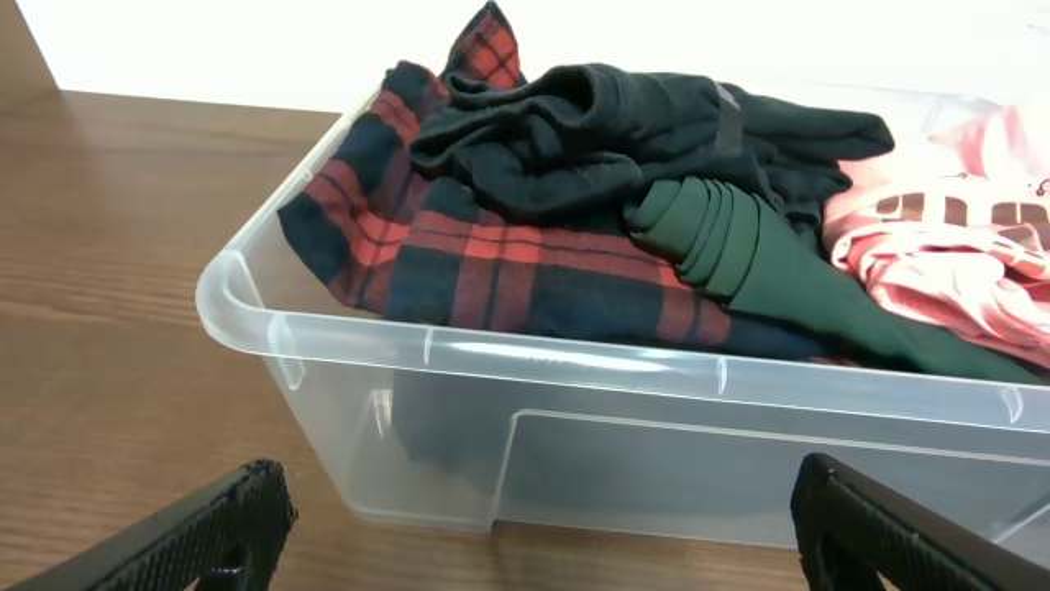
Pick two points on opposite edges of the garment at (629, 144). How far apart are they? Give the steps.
Real span ≈ 22.0 cm
Endpoints: (415, 141), (890, 149)
Apparent span = √((890 - 415)² + (149 - 141)²) = 475 px
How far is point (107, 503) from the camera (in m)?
0.24
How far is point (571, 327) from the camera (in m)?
0.20
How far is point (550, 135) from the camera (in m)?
0.20
